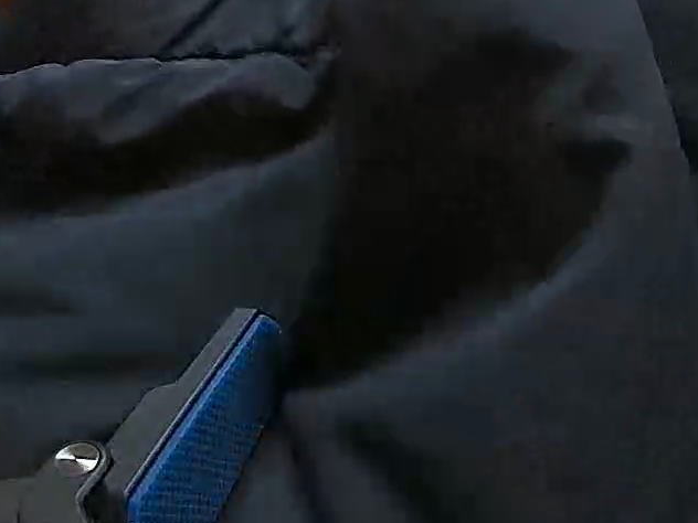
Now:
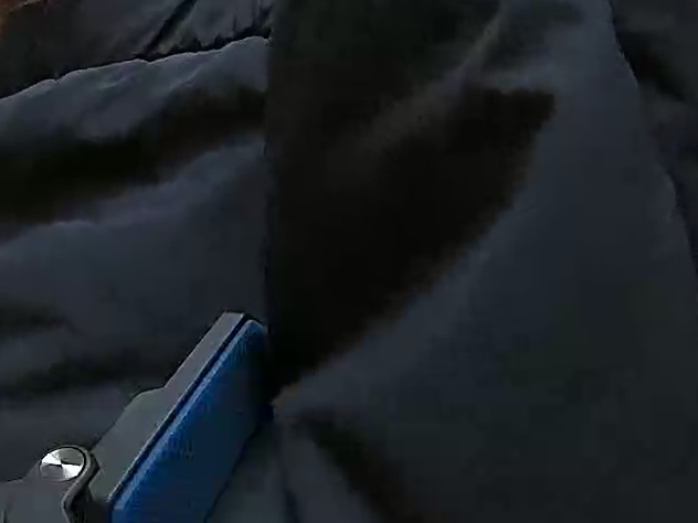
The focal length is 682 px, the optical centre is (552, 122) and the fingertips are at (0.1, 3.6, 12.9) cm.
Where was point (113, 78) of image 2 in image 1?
[128, 74]
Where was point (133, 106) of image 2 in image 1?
[149, 103]
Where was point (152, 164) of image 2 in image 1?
[166, 162]
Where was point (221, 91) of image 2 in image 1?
[246, 101]
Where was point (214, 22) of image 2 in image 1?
[235, 34]
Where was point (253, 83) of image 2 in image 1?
[282, 99]
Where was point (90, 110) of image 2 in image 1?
[101, 101]
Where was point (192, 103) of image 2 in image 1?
[213, 108]
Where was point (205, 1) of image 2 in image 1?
[227, 12]
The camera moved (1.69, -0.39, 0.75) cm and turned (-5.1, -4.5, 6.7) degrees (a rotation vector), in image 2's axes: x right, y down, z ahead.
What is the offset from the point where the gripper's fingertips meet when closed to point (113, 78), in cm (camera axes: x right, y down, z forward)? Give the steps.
Same point in image 1: (128, 74)
Lens distortion: too large to triangulate
Depth ≈ 14.3 cm
Right of the camera ≈ -10.9 cm
Down from the camera ≈ -1.1 cm
From the fingertips = (right, down, depth) − fingertips = (-10.9, -1.1, 14.3) − (0.1, 3.6, 12.9) = (-11.0, -4.7, 1.4) cm
Would the fingertips close on that exact spot? no
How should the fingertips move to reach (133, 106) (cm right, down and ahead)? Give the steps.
Same point in image 1: (149, 103)
Lens distortion: too large to triangulate
Depth ≈ 13.8 cm
Right of the camera ≈ -9.8 cm
Down from the camera ≈ -0.4 cm
From the fingertips = (right, down, depth) − fingertips = (-9.8, -0.4, 13.8) − (0.1, 3.6, 12.9) = (-9.9, -4.0, 0.9) cm
Would the fingertips close on that exact spot? no
